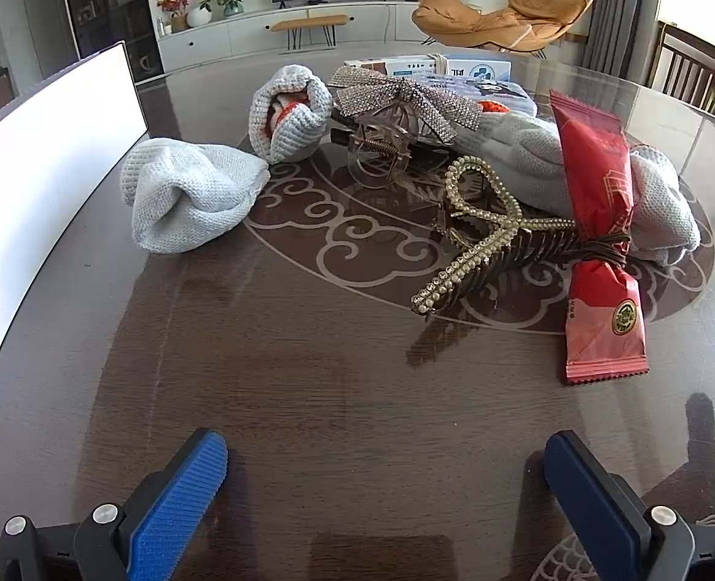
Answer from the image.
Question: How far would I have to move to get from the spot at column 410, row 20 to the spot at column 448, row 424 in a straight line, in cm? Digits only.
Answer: 282.0

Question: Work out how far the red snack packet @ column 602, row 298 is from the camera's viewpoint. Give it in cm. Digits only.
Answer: 11.8

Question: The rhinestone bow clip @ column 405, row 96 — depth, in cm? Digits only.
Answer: 18.8

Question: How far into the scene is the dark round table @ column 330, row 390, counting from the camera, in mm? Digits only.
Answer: 128

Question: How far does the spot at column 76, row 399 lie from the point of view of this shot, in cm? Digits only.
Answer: 12.9

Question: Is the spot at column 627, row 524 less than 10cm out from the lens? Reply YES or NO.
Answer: YES

